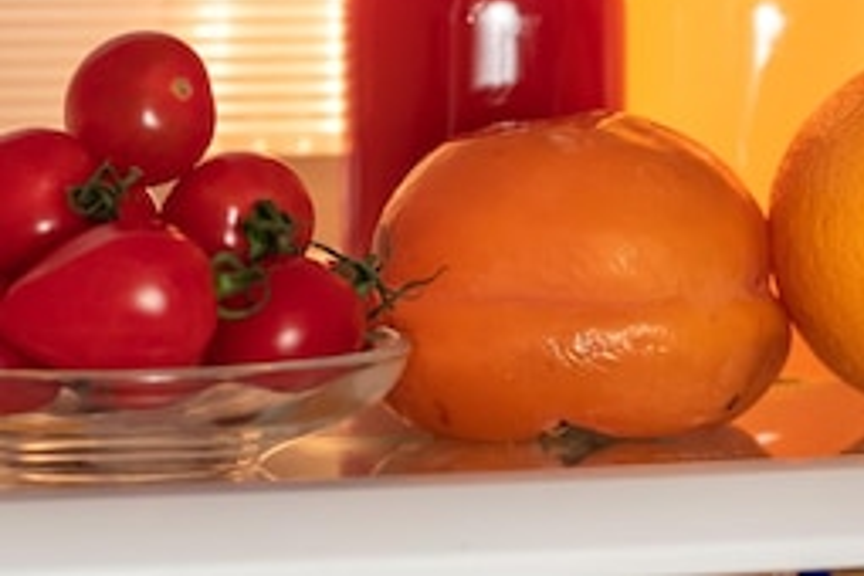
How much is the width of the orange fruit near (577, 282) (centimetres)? Close to 8.2 cm.
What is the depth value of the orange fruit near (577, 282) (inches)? Looks like 37.6 in.
